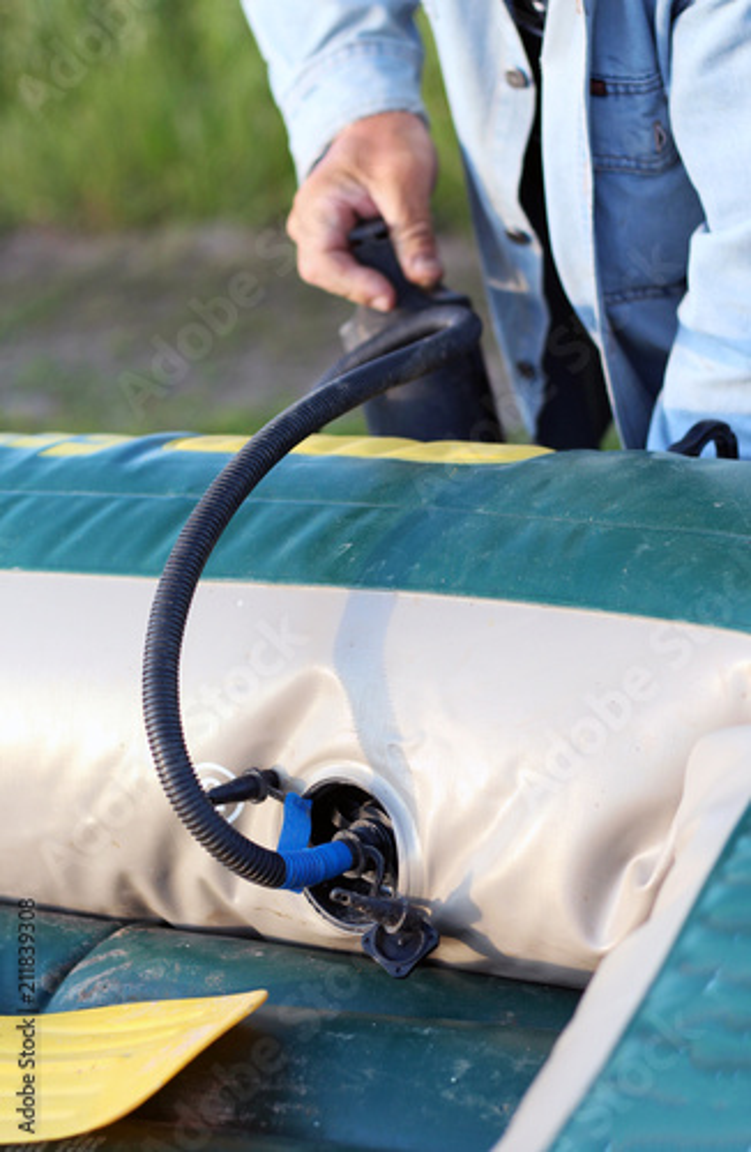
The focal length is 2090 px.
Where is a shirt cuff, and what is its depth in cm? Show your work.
Location: (349, 95)
Opposite edges: (289, 132), (420, 51)
Apparent span = √((420 - 289)² + (132 - 51)²) = 154 px
True span ≈ 11.0 cm
Distance = focal length · true span / apparent span = 2090 · 11.0 / 154 = 149.3 cm
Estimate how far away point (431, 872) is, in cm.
105.1
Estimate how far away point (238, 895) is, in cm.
109.6
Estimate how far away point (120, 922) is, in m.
1.145
